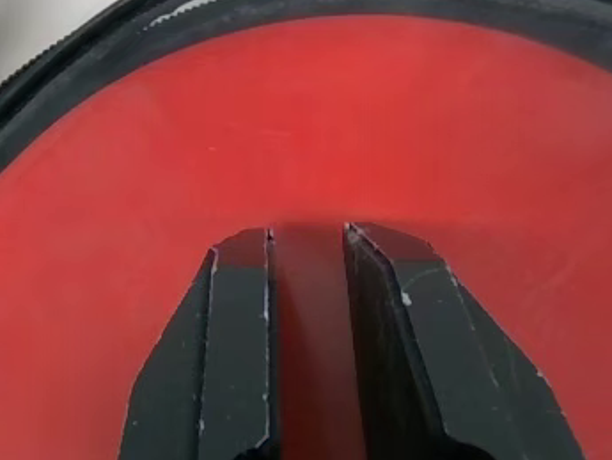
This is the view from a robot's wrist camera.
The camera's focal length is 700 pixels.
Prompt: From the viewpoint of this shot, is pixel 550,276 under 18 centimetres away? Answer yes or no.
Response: yes

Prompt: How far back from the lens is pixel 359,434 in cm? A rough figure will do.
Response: 9

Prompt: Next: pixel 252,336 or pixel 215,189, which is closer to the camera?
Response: pixel 252,336

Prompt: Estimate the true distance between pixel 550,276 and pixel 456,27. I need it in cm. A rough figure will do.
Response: 5

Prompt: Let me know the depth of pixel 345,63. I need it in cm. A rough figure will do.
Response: 12

